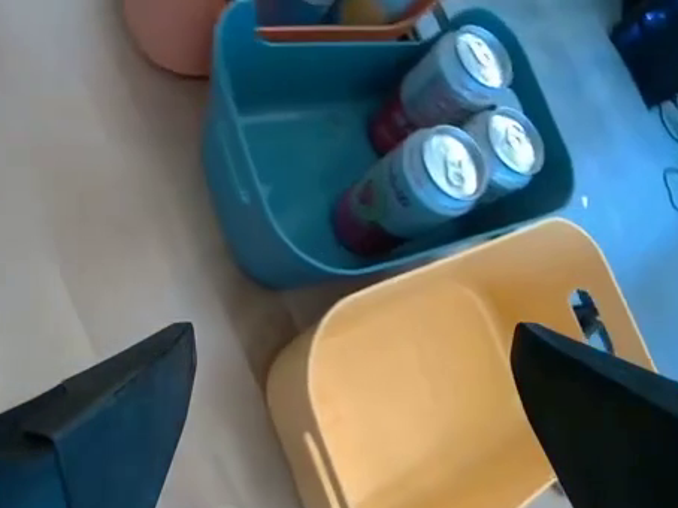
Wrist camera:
In the wrist camera frame, the gripper points at the yellow bin at x=438, y=390 by going down.
To bring the tool in line with the yellow bin at x=438, y=390, nudge it right.
The forward offset of the yellow bin at x=438, y=390 from the gripper's fingertips along the tool axis is 260 mm.
